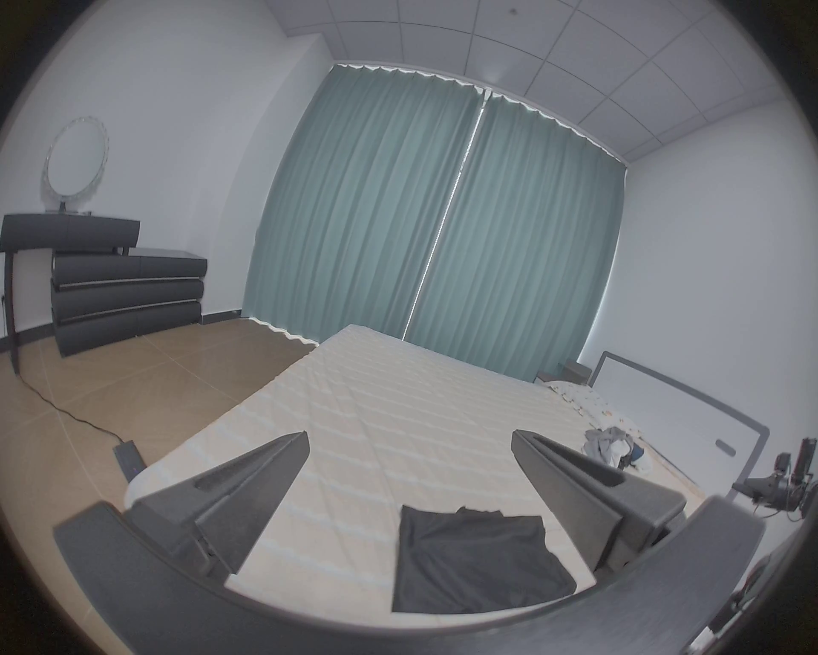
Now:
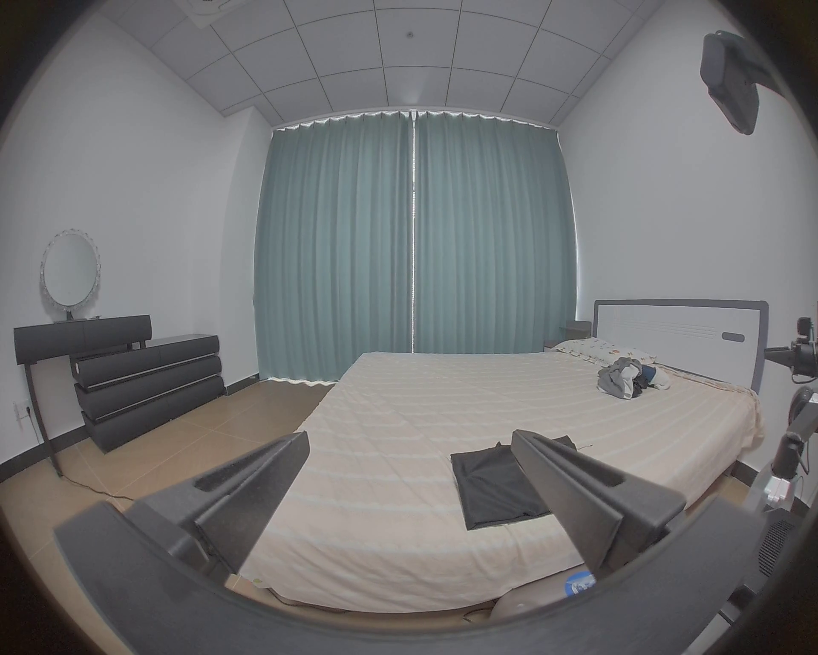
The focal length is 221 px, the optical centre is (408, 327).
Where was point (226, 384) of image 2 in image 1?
[204, 313]
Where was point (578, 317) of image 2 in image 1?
[580, 360]
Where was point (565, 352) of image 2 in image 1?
[557, 393]
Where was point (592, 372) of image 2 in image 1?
[579, 427]
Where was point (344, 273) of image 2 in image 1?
[359, 233]
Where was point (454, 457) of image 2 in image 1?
[405, 511]
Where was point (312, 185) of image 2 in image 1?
[355, 131]
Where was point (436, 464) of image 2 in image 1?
[382, 512]
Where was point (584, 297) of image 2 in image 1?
[594, 342]
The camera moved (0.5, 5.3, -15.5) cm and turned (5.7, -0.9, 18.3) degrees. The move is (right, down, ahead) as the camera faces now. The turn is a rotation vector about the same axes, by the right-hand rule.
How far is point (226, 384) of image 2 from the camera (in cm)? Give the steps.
In image 1: (204, 313)
Lens distortion: too large to triangulate
Estimated depth ≈ 160.9 cm
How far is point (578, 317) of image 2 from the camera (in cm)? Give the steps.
In image 1: (580, 360)
Lens distortion: too large to triangulate
Estimated depth ≈ 193.7 cm
